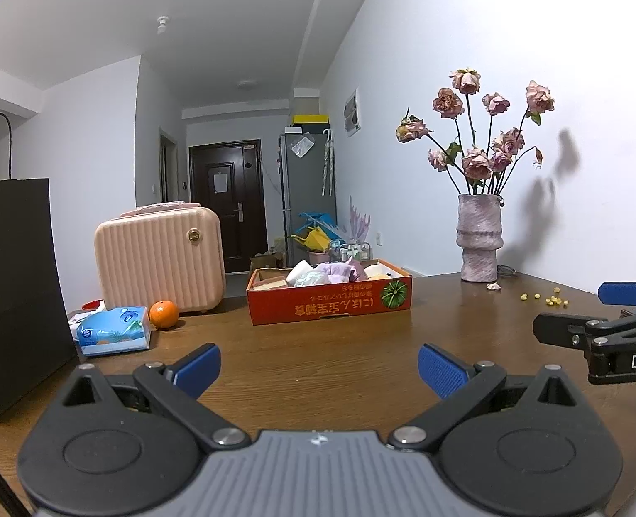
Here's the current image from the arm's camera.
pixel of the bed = Not in the image
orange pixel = (163, 314)
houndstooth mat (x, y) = No houndstooth mat in this image
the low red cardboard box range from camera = 23.3 inches
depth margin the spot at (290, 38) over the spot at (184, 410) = 96.7 inches
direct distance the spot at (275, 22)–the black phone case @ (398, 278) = Not in the image
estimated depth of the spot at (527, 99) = 21.5 inches
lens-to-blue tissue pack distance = 17.3 inches
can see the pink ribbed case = Yes
